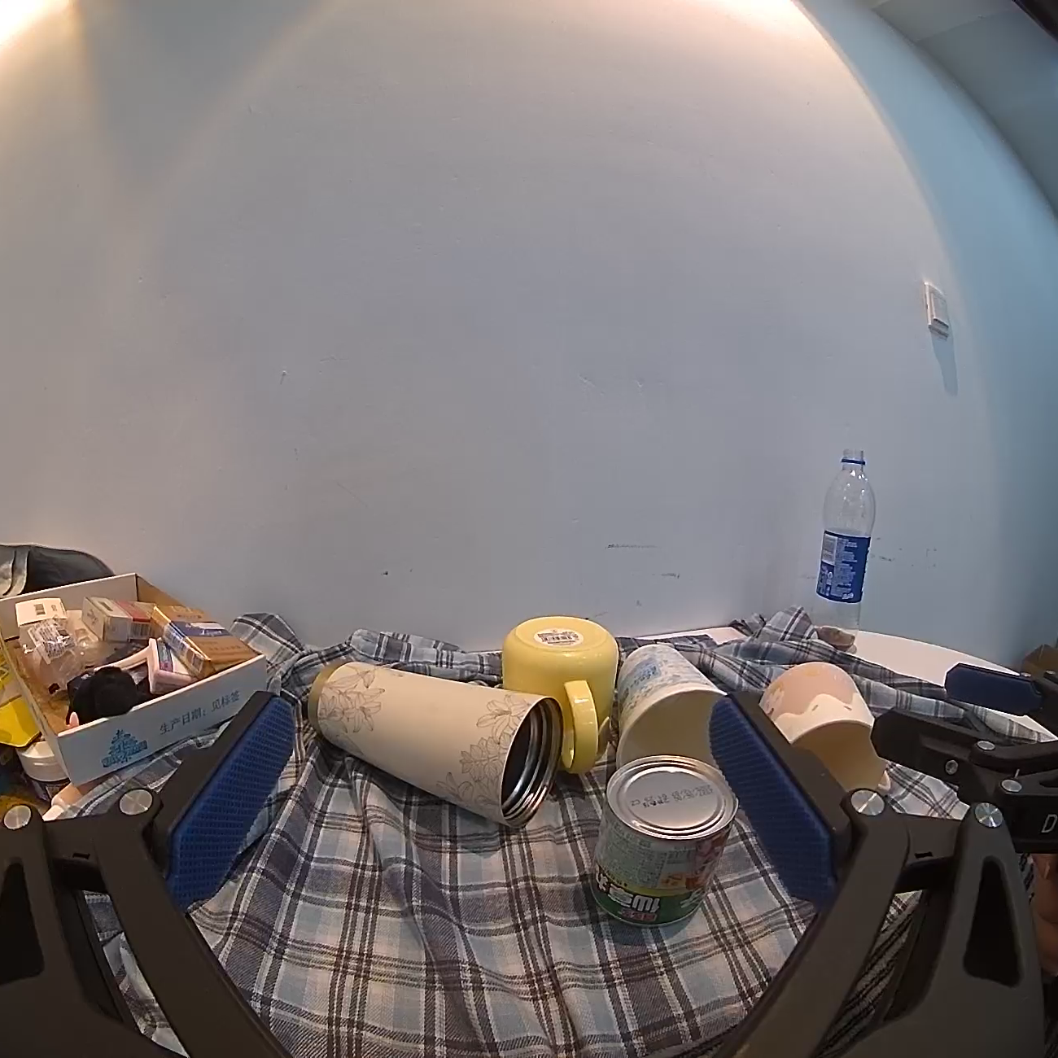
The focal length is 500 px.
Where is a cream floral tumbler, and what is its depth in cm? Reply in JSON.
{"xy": [435, 737], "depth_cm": 27.6}
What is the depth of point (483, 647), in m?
0.547
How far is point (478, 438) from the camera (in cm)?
50.1
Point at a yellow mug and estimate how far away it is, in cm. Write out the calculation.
Location: (561, 676)
Opposite edges: (502, 685), (612, 700)
Size in pixels = √((612 - 502)² + (700 - 685)²) = 111 px
Actual size ≈ 7.9 cm
Depth = focal length × actual size / size in pixels = 500 × 7.9 / 111 = 35.6 cm
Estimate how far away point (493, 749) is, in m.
0.257
